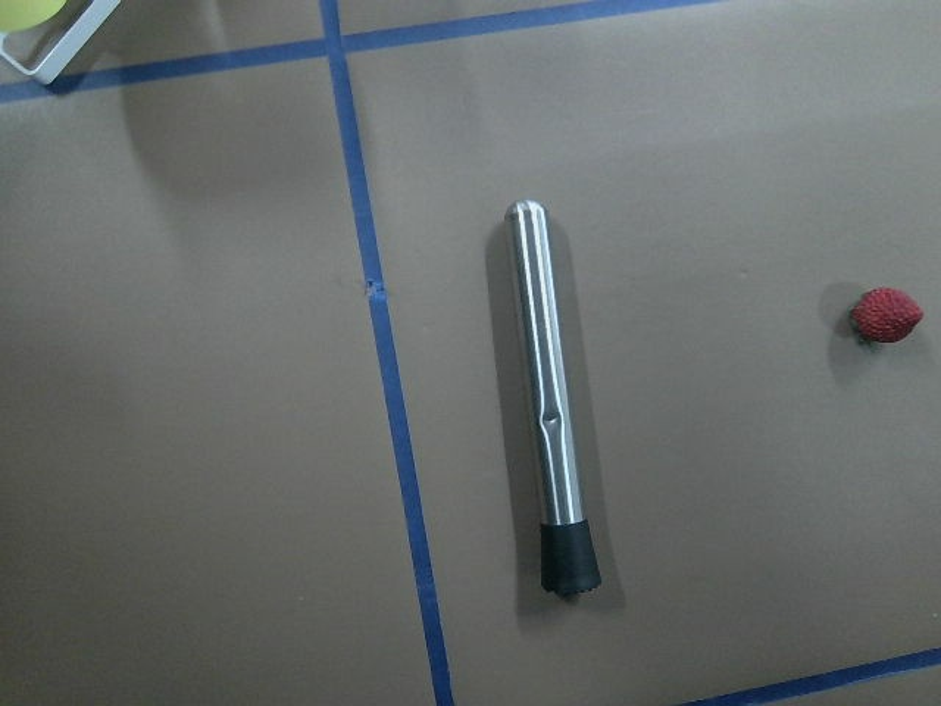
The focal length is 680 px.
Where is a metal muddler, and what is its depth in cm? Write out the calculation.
Position in the image: (547, 399)
Opposite edges: (516, 203), (573, 595)
Apparent span = √((573 − 516)² + (595 − 203)²) = 396 px
True span ≈ 20.8 cm
Distance = focal length × true span / apparent span = 680 × 20.8 / 396 = 35.7 cm
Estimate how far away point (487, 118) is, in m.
0.381
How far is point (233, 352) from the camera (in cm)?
36.9
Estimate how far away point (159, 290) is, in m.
0.367
